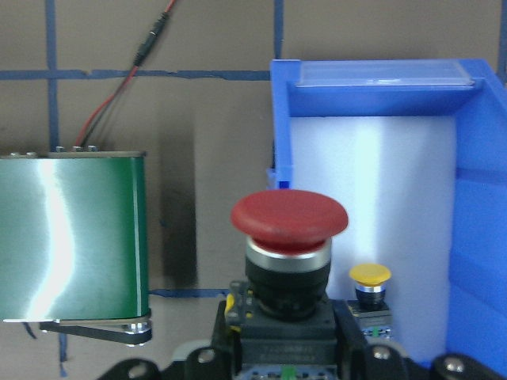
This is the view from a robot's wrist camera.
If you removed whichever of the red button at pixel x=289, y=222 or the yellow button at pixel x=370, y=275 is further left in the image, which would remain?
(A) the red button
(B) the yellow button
B
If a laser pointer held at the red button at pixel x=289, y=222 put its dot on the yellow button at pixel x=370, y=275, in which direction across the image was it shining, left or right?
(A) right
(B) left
A
